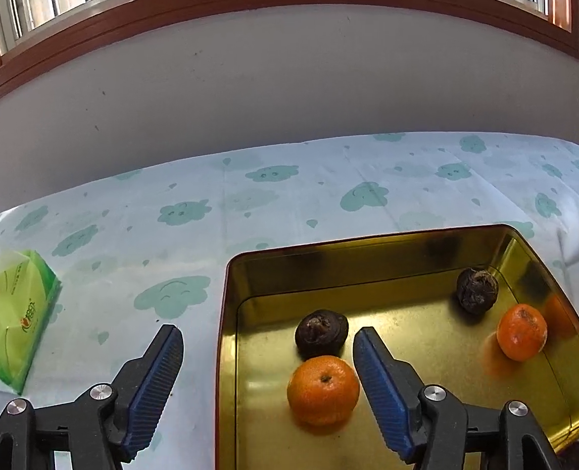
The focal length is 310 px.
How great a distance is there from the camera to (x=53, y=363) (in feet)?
0.624

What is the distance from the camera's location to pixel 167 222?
1.087 ft

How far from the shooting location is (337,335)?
0.190 meters

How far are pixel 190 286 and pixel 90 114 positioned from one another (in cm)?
47.0

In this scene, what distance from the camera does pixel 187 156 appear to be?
0.569 metres

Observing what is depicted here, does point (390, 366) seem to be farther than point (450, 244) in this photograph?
No

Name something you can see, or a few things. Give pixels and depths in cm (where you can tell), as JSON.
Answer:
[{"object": "dark fruit", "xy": [321, 332], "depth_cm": 19.0}, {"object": "orange", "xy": [322, 390], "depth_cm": 14.9}, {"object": "tissue pack", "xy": [3, 321]}]

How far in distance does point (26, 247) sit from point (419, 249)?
475 mm

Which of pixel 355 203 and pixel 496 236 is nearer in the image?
pixel 496 236

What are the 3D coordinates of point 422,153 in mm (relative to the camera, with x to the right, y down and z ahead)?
(201, -123, 426)

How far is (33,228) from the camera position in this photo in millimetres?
352

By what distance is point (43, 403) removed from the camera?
0.526ft

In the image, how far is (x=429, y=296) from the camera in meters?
0.229

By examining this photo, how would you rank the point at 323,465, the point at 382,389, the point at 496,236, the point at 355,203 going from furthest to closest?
the point at 355,203, the point at 496,236, the point at 323,465, the point at 382,389

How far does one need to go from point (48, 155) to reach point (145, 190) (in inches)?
14.08

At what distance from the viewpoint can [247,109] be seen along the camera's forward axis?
53.2 cm

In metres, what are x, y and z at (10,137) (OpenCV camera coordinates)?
(-0.613, -0.230, 0.456)

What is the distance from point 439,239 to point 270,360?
6.04 inches
